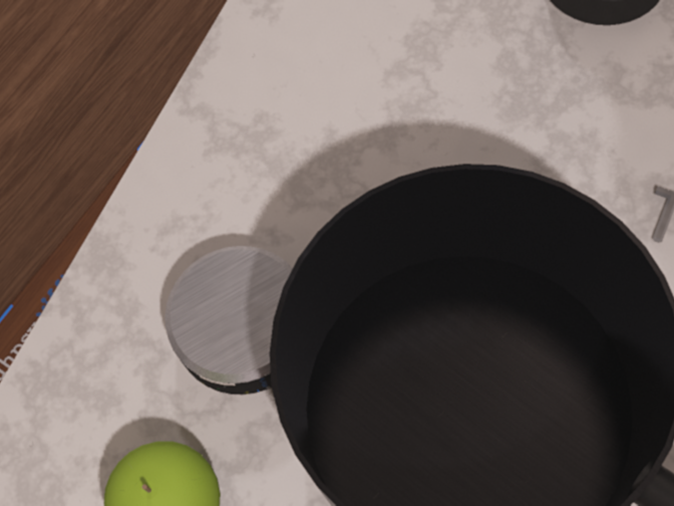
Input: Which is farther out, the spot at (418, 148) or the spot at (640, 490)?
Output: spot at (418, 148)
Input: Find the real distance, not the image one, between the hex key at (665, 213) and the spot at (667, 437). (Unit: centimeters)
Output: 19.9
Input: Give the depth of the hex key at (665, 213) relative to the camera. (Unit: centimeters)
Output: 62.8
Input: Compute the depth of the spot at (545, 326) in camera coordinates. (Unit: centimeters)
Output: 60.8
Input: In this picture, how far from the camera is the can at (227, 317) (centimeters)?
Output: 59.4
